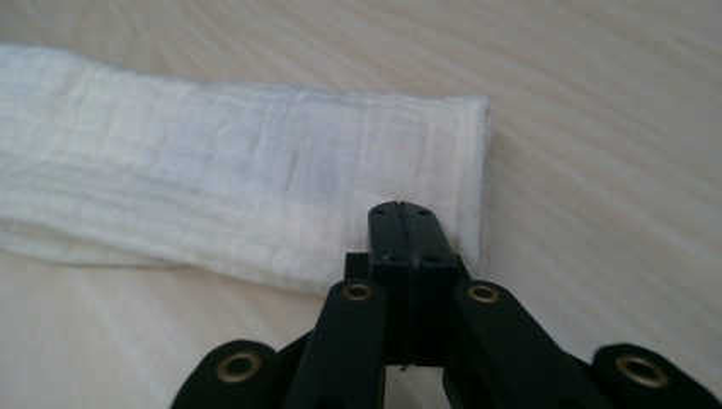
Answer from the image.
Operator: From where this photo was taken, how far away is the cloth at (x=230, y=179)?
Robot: 0.109 m.
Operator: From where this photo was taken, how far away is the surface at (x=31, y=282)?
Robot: 0.117 m.
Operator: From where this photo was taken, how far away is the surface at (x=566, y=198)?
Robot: 0.127 m.
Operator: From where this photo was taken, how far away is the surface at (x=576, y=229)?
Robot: 0.122 m.
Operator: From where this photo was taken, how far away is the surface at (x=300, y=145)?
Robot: 0.120 m.
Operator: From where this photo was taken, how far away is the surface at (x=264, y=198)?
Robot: 0.105 m.
